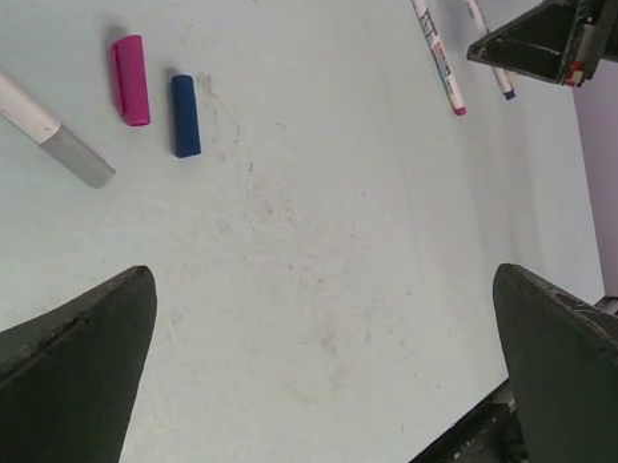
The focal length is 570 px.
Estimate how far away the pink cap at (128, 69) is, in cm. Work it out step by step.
Physical size ≈ 4.1 cm
Edge pixels: (125, 38), (134, 125)
Size in pixels = √((134 − 125)² + (125 − 38)²) = 87 px
Distance from the camera = focal length × physical size / size in pixels = 570 × 4.1 / 87 = 26.9 cm
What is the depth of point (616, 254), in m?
0.80
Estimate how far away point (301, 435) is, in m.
0.33
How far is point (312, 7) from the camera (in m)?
0.38
